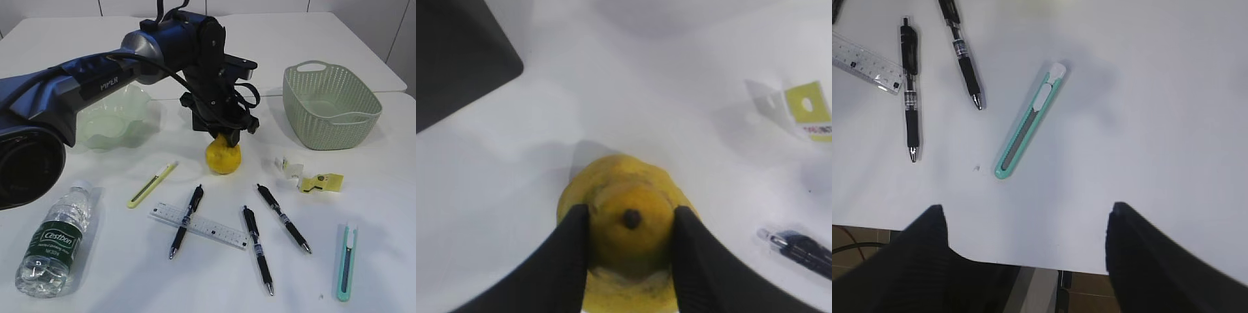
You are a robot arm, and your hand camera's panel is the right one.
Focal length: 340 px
The left/right displacement of the teal knife at (1031, 122) relative to the tool tip is 10 mm to the right.
Only counting the approach direction, the teal knife at (1031, 122) is forward of the fingertip plane by 211 mm.
